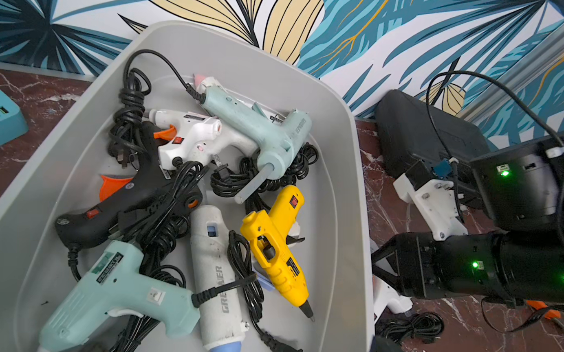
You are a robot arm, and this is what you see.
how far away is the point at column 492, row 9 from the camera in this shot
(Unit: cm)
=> I'd say 57 cm.
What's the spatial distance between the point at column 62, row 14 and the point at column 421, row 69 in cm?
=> That's roughly 64 cm.
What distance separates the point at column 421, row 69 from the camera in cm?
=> 63 cm, roughly.
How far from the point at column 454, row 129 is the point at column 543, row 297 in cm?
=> Around 45 cm, point to point.
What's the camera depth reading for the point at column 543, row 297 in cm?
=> Looks like 25 cm.
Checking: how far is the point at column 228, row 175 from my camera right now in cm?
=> About 34 cm from the camera.
